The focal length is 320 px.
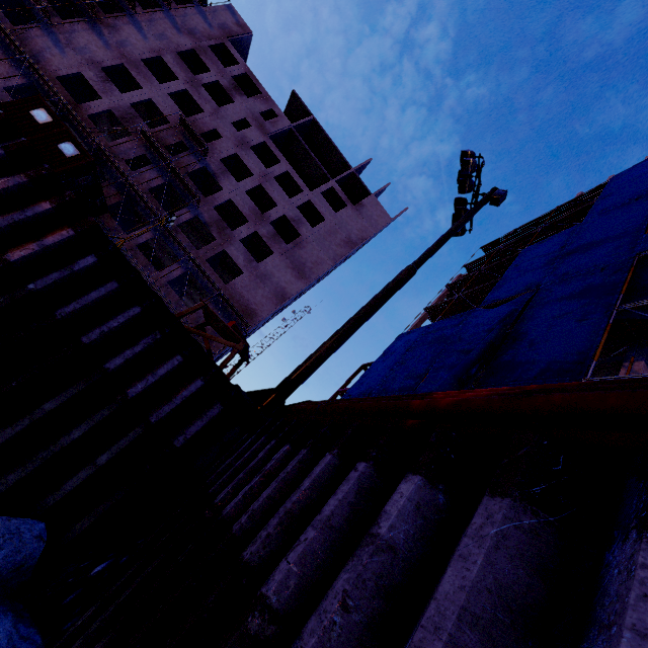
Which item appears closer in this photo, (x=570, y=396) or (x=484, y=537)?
(x=484, y=537)

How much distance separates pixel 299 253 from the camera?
113 ft

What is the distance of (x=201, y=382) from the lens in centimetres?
520

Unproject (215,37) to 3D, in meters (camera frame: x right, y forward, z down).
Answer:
(-12.27, 36.53, -32.25)

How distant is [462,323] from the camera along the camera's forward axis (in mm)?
19562

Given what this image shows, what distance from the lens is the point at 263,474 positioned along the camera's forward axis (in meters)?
3.22

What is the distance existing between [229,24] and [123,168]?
78.8 feet

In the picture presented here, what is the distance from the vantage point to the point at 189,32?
35.2 metres

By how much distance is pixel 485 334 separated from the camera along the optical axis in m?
16.2

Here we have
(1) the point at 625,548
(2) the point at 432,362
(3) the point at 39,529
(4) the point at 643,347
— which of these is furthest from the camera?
(2) the point at 432,362

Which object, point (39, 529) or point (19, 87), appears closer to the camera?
point (39, 529)

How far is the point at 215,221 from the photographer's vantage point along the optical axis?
103 ft

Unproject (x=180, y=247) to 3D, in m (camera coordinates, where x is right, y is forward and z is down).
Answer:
(-12.71, 28.75, -6.78)

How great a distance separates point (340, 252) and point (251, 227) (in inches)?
402

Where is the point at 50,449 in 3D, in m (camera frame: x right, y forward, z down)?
(-3.57, 4.23, 1.63)

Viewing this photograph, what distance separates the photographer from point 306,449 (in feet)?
9.84

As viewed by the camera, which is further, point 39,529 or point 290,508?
point 39,529

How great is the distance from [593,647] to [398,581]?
0.71 m

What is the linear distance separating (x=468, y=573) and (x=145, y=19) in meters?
49.3

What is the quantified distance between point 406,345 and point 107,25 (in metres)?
41.5

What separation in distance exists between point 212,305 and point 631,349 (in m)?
27.7

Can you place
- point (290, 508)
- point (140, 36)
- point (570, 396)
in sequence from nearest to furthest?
point (570, 396), point (290, 508), point (140, 36)

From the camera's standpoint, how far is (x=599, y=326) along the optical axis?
11461 mm
